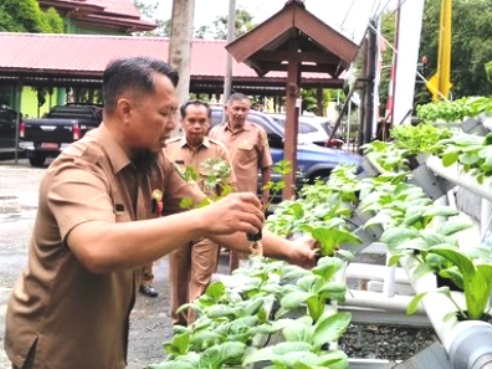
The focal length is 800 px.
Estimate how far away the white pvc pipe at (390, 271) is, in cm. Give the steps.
Edge pixels: (389, 251), (385, 296)
Physical span ~ 17.2 cm
Span in pixels = sqrt((389 - 385)**2 + (296 - 251)**2) = 45 px
Distance from the camera = focal length * physical span / span in pixels = 800 * 17.2 / 45 = 305.8 cm
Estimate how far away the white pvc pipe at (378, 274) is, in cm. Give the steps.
Edge pixels: (346, 270), (408, 277)
Physical span ~ 33.1 cm
Span in pixels = sqrt((408 - 346)**2 + (277 - 270)**2) = 62 px
Distance from the camera = focal length * physical span / span in pixels = 800 * 33.1 / 62 = 427.1 cm
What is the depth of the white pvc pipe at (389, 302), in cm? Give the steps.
Edge pixels: (345, 298), (422, 306)
Physical span ~ 29.5 cm
Span in pixels = sqrt((422 - 345)**2 + (306 - 298)**2) = 77 px
Distance from the camera = focal length * physical span / span in pixels = 800 * 29.5 / 77 = 306.5 cm
